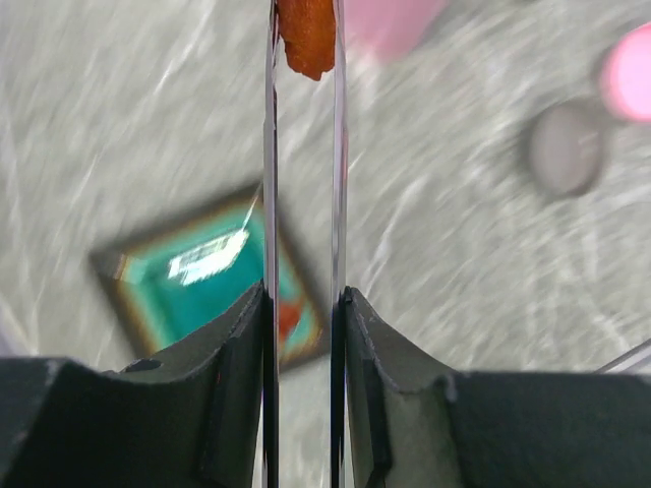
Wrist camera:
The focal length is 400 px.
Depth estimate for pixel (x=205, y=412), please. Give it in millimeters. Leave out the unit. 66
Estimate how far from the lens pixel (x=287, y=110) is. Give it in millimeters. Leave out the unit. 439
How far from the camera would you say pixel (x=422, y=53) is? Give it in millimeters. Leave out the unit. 451
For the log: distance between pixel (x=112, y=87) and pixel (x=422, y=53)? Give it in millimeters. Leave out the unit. 343
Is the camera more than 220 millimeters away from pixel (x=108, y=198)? yes
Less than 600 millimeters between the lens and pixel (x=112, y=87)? yes
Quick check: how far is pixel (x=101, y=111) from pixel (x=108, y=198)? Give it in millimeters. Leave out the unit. 93
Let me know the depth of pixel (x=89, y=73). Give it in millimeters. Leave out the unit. 417
